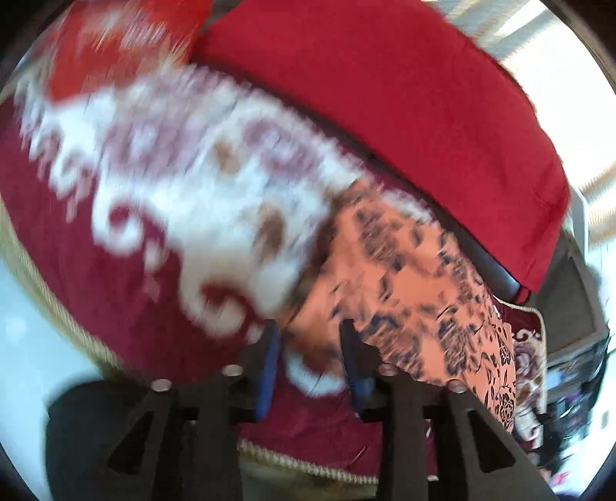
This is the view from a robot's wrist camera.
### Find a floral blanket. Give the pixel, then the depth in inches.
<185, 185>, 8 in

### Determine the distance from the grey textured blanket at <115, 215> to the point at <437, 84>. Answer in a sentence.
There isn't a grey textured blanket in this view.

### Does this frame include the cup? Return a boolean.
False

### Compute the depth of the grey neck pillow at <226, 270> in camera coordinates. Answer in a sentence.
This image doesn't seem to have a grey neck pillow in it.

